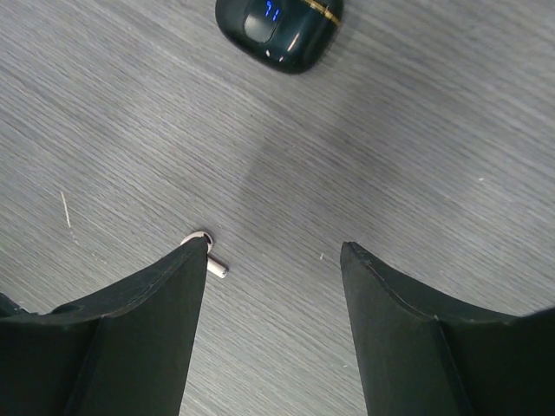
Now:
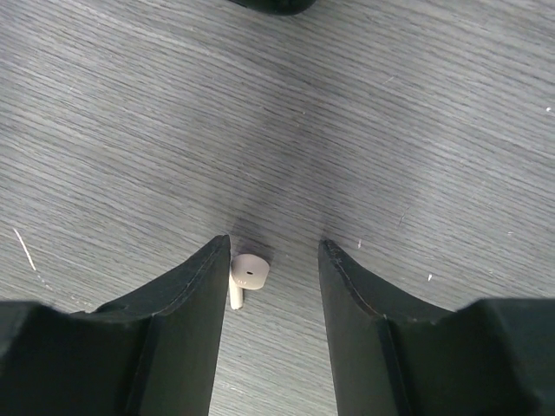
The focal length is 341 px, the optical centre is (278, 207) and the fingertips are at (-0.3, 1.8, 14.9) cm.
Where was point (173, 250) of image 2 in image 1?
[176, 233]
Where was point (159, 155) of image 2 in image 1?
[179, 157]
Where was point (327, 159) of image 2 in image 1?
[306, 185]
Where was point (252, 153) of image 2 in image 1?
[249, 169]
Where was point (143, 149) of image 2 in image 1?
[169, 150]
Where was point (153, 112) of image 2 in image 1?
[181, 124]
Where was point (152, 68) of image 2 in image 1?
[187, 91]
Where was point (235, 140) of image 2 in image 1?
[238, 157]
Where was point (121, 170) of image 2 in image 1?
[149, 162]
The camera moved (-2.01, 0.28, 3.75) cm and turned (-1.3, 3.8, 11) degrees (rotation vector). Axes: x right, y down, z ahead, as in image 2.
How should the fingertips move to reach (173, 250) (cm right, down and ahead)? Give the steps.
In image 1: (176, 233)
Lens distortion: small
Corrected for the turn = (176, 233) rotated by (1.3, -3.8, -11) degrees = (158, 247)
Disparity in x = 158 − 173 = -15 px
Pixels from centre = 158 − 278 = -120 px
Depth = (focal length × move right − pixels from centre × move ahead) / disparity = (341 × (-2.01) − (-120) × 3.75) / (-15) = (-685.41 − (-450)) / (-15) = -235.41 / (-15) = 15.7 cm
Right of the camera = (x − centre x) × depth / focal length = (173 − 278) × 15.7 / 341 = -4.8 cm
Down from the camera = (y − centre y) × depth / focal length = (250 − 207) × 15.7 / 341 = 2.0 cm
Offset = (right, down, depth) − fingertips = (-4.8, 2.0, 15.7) − (-0.3, 1.8, 14.9) = (-4.5, 0.2, 0.8) cm
Would closing now pinch that exact spot? maybe
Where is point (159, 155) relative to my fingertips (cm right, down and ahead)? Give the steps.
In image 1: (179, 157)
Lens distortion: small
Corrected for the turn = (179, 157) rotated by (1.3, -3.8, -11) degrees = (145, 170)
Disparity in y = 170 − 155 = 15 px
Pixels from centre = 170 − 207 = -37 px
Depth = (focal length × move down − pixels from centre × move ahead) / disparity = (341 × 0.28 − (-37) × 3.75) / 15 = (95.48 − (-138.75)) / 15 = 234.23 / 15 = 15.6 cm
Right of the camera = (x − centre x) × depth / focal length = (159 − 278) × 15.6 / 341 = -5.4 cm
Down from the camera = (y − centre y) × depth / focal length = (155 − 207) × 15.6 / 341 = -2.4 cm
Offset = (right, down, depth) − fingertips = (-5.4, -2.4, 15.6) − (-0.3, 1.8, 14.9) = (-5.1, -4.2, 0.7) cm
Would closing now pinch that exact spot? no
